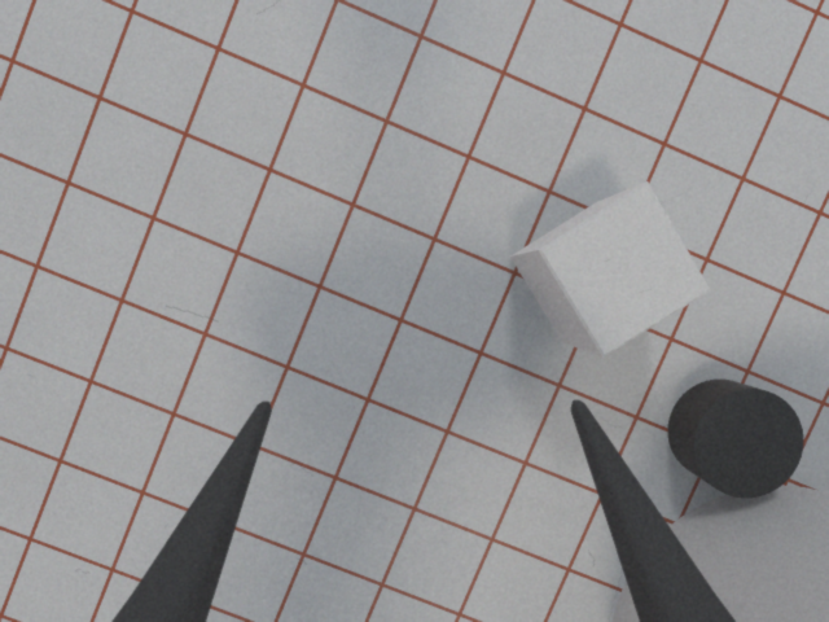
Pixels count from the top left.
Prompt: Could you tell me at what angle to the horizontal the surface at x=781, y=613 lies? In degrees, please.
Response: 88

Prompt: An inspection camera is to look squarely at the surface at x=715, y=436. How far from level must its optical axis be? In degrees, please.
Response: 90

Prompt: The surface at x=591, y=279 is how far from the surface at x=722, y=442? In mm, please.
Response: 92

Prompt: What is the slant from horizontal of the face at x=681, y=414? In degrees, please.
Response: 90

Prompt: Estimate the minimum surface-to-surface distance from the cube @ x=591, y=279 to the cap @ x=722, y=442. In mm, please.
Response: 46

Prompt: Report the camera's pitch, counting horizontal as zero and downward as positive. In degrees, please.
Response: 86

